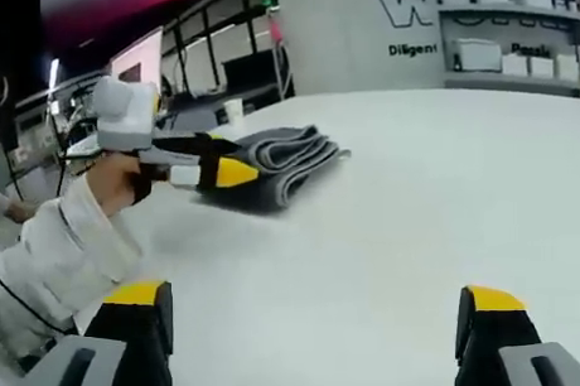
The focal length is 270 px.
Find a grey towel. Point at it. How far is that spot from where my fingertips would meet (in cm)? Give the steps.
Where the fingertips would meet: at (329, 276), depth ≈ 12.8 cm
Grey towel: at (285, 154), depth ≈ 36.6 cm
Ahead = object depth − fingertip depth = 36.6 − 12.8 = 23.8 cm
Right of the fingertips ≈ -4.1 cm
Down from the fingertips ≈ -7.2 cm
Straight-line distance = √(ahead² + right² + down²) = √(23.8² + (-4.1)² + (-7.2)²) = 25.2 cm
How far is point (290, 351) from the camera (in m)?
0.152
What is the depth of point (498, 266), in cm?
17.4
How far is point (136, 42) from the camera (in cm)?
63.2
